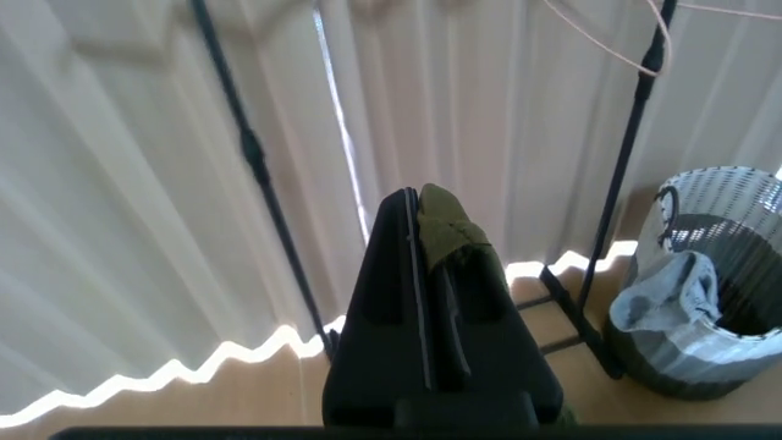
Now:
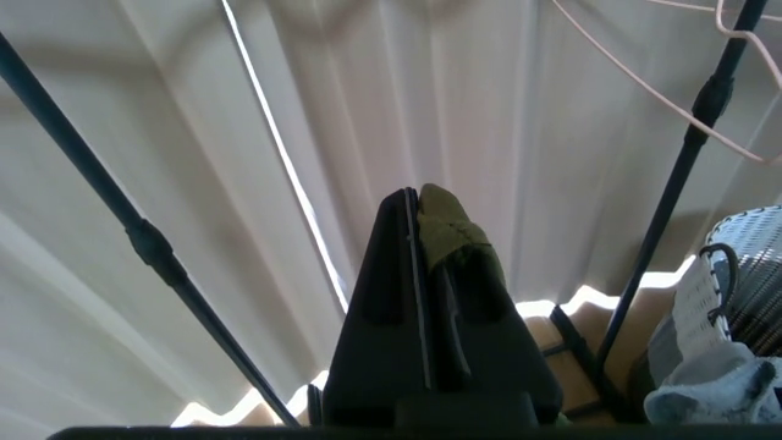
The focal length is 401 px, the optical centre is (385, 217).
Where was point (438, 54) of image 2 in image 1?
[452, 35]
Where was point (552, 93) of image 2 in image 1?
[538, 69]
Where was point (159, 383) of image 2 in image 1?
[205, 319]
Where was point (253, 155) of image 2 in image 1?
[313, 106]
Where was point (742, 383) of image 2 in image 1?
[674, 273]
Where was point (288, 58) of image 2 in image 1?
[350, 29]
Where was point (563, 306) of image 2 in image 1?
[551, 267]
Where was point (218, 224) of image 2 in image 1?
[277, 166]
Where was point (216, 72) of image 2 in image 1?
[296, 39]
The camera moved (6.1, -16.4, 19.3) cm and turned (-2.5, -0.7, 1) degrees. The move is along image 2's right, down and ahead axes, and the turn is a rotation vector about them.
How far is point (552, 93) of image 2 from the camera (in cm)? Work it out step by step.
Match in image 1: (538, 69)
Lens distortion: small
Without the rotation = (538, 69) rotated by (2.5, 0.7, -1) degrees = (544, 45)
Parallax in y = 45 - 93 = -48 px
Pixels from centre = 45 - 217 = -172 px
Depth = (focal length * move down - pixels from centre * move ahead) / parallax = (401 * (-16.4) - (-172) * 19.3) / (-48) = (-6576.4 - (-3319.6)) / (-48) = -3256.8 / (-48) = 67.9 cm
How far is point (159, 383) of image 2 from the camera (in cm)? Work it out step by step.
Match in image 1: (205, 319)
Lens distortion: small
Without the rotation = (205, 319) rotated by (2.5, 0.7, -1) degrees = (214, 303)
Parallax in y = 303 - 383 = -80 px
Pixels from centre = 303 - 217 = 86 px
Depth = (focal length * move down - pixels from centre * move ahead) / parallax = (401 * (-16.4) - 86 * 19.3) / (-80) = (-6576.4 - 1659.8) / (-80) = -8236.2 / (-80) = 103.0 cm
